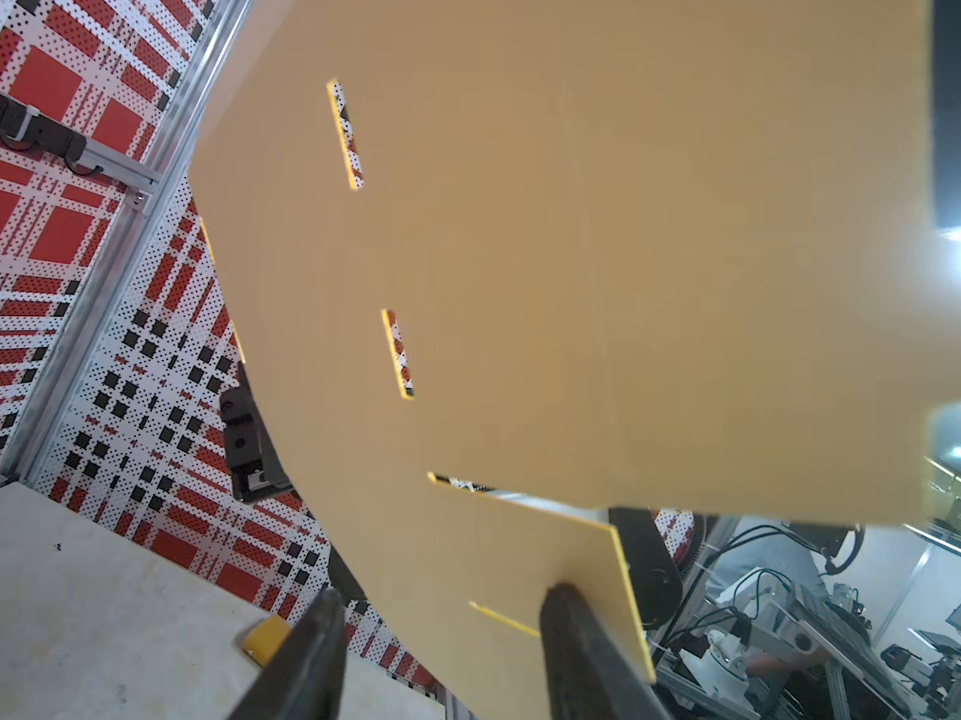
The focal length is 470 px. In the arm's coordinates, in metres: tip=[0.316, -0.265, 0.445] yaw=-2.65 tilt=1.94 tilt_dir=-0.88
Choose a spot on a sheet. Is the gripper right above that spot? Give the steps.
Sheet: at (632, 262)
Where the gripper would land: (442, 617)
Offset right in the picture ≈ -0.004 m
Offset up in the picture ≈ -0.025 m (measured parallel to the ground, though from here the point appears above the landing spot)
Picture right, in the arm's axes = (cos(yaw), sin(yaw)) = (cos(-2.65), sin(-2.65)) = (-0.882, -0.472)
Picture up, in the arm's axes = (-sin(yaw), cos(yaw)) = (0.472, -0.882)
Move = offset right × picture right + offset up × picture up = -0.004 × (-0.882, -0.472) + (-0.025) × (0.472, -0.882) = (-0.008, 0.024) m
Target = tip + move = (0.316, -0.265) + (-0.008, 0.024) = (0.308, -0.241) m
Length of the move = √((-0.008)² + 0.024²) = 0.025 m
Lined up (within 0.02 m)? 0.025 ≥ 0.02, so no
